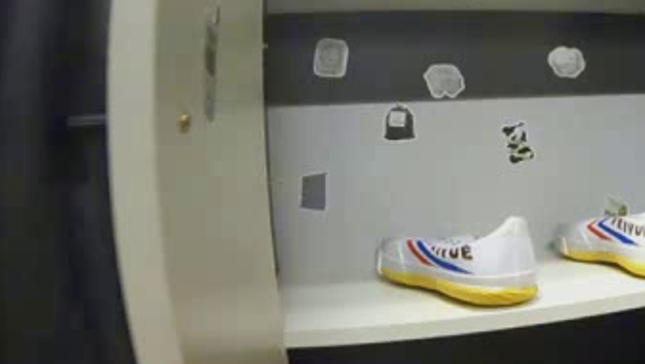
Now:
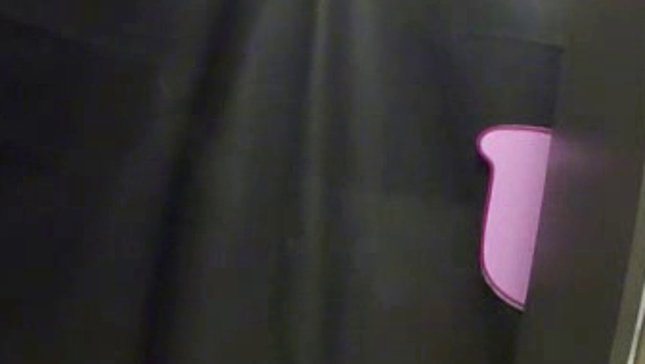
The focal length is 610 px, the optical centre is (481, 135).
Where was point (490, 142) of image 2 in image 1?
hidden
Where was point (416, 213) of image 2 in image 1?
hidden
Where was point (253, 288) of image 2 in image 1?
[46, 279]
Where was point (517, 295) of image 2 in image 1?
hidden
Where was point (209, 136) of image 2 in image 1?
out of view
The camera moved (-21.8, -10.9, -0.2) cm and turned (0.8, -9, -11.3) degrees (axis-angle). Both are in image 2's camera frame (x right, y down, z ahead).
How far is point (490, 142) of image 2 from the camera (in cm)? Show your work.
Match in image 1: hidden, so can't triangulate
Depth ≈ 83.1 cm
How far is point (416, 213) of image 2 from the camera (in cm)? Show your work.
Match in image 1: hidden, so can't triangulate
Depth ≈ 87.0 cm
